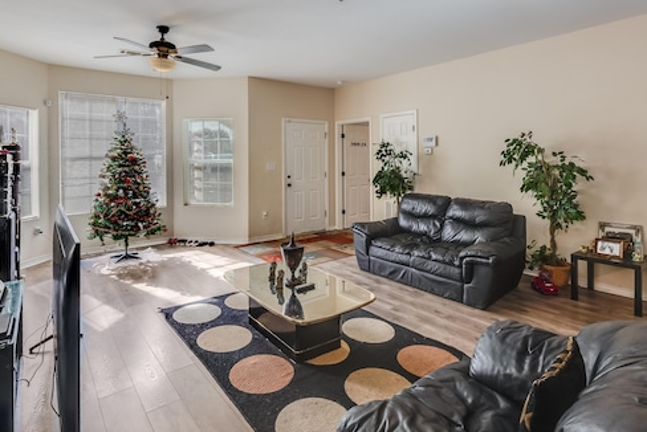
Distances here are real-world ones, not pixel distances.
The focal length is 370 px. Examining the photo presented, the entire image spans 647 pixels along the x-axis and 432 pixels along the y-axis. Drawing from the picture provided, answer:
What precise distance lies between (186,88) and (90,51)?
1.69m

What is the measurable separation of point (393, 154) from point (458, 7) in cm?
262

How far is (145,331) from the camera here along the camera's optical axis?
2.90 m

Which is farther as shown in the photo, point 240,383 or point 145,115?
point 145,115

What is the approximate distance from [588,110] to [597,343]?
3.47m

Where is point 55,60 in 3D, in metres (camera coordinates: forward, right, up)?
(4.66, -3.57, 2.07)

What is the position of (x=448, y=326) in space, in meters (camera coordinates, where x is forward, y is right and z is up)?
(3.14, 1.02, -0.91)

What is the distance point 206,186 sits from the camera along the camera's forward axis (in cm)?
611

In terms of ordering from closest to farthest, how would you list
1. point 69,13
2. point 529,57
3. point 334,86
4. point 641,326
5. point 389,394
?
point 641,326 → point 389,394 → point 69,13 → point 529,57 → point 334,86

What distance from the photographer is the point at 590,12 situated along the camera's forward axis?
3.57 metres

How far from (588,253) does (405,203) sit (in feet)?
6.47

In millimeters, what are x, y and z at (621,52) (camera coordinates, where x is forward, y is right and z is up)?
(3802, 2913, 1618)

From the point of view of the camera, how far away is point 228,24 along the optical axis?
3.64 metres

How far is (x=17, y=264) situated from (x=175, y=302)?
5.23 feet

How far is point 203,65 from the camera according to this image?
13.2 ft

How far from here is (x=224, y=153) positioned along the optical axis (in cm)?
605

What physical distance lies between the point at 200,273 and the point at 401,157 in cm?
339

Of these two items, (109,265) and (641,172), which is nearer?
(641,172)

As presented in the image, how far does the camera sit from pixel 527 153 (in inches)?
160

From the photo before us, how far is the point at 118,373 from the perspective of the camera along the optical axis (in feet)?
7.73

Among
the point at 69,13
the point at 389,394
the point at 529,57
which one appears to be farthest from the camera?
the point at 529,57

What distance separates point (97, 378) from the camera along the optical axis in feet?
7.53

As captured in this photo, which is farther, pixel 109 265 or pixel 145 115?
pixel 145 115
